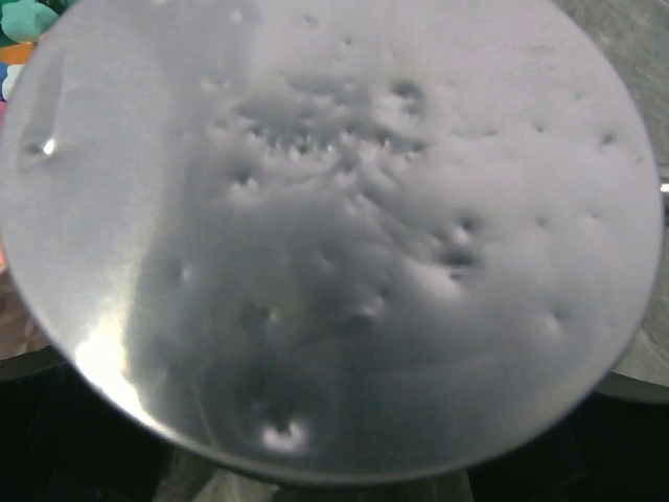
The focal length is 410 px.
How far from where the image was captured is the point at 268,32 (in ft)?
0.221

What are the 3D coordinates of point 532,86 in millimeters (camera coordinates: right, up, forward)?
(31, 26, 63)

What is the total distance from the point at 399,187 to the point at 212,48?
38 mm

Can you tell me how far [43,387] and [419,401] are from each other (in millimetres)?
63

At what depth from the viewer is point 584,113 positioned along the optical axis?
6.1cm

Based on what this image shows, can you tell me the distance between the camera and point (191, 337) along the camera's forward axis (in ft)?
0.173

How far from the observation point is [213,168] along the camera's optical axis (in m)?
0.061

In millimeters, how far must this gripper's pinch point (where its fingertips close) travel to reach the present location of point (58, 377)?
88

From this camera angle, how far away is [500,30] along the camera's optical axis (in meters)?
0.065

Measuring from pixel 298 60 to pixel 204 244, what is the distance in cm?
3.4

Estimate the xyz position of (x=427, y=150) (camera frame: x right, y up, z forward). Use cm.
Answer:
(1.4, 1.6, 6.2)

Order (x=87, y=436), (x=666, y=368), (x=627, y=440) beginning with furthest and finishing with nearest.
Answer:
(x=666, y=368) → (x=87, y=436) → (x=627, y=440)

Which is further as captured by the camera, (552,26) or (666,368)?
(666,368)

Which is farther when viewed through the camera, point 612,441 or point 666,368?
point 666,368

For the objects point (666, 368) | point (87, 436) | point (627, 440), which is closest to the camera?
point (627, 440)

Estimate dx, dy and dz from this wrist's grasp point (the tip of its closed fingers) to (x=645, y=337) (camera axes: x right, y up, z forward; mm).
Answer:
(132, -16, 14)

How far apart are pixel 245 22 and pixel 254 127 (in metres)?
0.020

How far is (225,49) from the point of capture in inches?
2.60

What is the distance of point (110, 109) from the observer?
0.201ft

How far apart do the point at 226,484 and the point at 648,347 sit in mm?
167

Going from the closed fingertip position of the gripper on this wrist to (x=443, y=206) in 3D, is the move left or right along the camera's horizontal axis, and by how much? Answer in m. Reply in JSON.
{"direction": "right", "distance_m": 0.022}

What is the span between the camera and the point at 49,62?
2.41 inches

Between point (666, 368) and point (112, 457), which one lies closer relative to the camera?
point (112, 457)

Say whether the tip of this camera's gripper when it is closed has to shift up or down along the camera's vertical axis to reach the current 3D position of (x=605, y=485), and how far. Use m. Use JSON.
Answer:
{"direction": "down", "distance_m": 0.017}

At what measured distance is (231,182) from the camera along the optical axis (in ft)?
0.197

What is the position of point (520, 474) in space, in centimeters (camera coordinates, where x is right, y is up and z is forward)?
(3.8, -4.5, 8.3)
